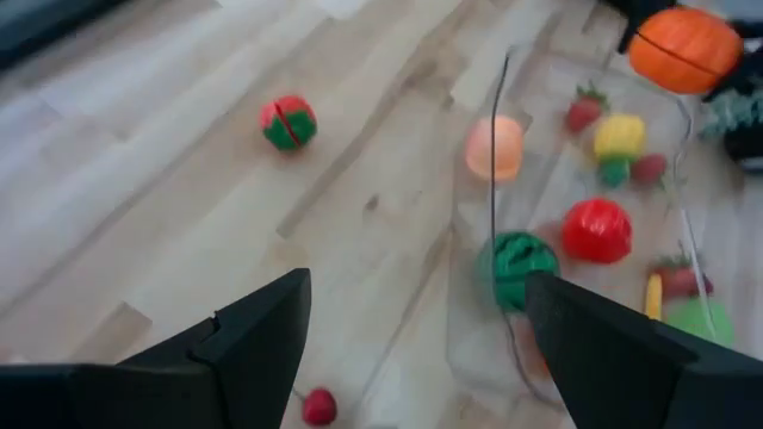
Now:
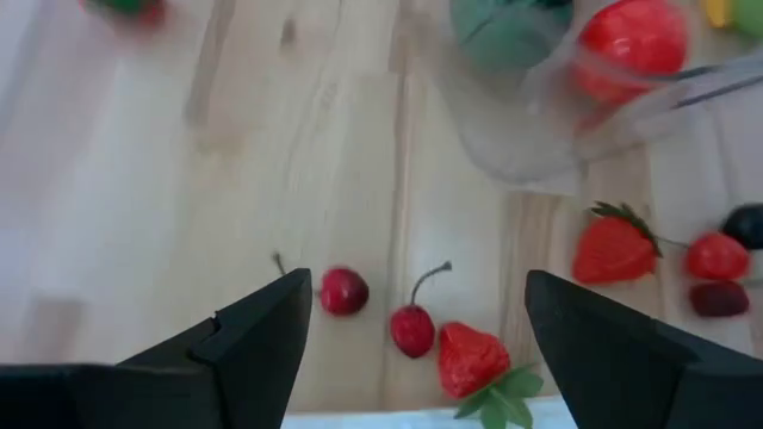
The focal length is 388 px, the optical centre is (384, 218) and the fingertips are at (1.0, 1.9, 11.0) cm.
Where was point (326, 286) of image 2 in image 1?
[308, 402]
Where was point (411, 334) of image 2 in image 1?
out of view
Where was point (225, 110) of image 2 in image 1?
[305, 237]
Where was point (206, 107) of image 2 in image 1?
[294, 229]
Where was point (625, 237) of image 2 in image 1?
out of view
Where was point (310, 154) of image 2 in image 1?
[345, 294]
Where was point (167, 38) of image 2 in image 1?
[294, 170]
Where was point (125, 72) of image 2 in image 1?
[253, 182]
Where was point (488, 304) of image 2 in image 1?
out of view
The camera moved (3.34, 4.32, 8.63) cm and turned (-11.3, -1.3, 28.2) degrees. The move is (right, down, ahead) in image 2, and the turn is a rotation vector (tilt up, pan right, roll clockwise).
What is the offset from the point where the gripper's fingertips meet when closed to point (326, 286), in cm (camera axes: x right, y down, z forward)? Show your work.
In image 1: (308, 402)
Lens distortion: small
With the camera's turn undone = (308, 402) rotated by (11.3, 1.3, -28.2) degrees = (393, 328)
Parallax in x = 393 - 326 = 67 px
Pixels from centre = 393 - 384 = 9 px
Depth = (focal length * move right - pixels from centre * move ahead) / parallax = (388 * 3.34 - 9 * 8.63) / 67 = (1295.92 - 77.67) / 67 = 1218.25 / 67 = 18.2 cm
Right of the camera = (x - centre x) * depth / focal length = (326 - 384) * 18.2 / 388 = -2.7 cm
Down from the camera = (y - centre y) * depth / focal length = (286 - 218) * 18.2 / 388 = 3.2 cm
From the fingertips = (right, down, depth) - fingertips = (-2.7, 3.2, 18.2) - (1.0, 1.9, 11.0) = (-3.7, 1.3, 7.2) cm
Would the fingertips close on that exact spot? no
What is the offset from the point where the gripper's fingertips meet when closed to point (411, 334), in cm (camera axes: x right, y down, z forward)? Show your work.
In image 1: out of view, so can't triangulate
Estimated depth ~ 17.6 cm
Right of the camera = (x - centre x) * depth / focal length = (411 - 384) * 17.6 / 388 = 1.2 cm
Down from the camera = (y - centre y) * depth / focal length = (334 - 218) * 17.6 / 388 = 5.3 cm
From the fingertips = (right, down, depth) - fingertips = (1.2, 5.3, 17.6) - (1.0, 1.9, 11.0) = (0.2, 3.4, 6.6) cm
Would the fingertips close on that exact spot? no
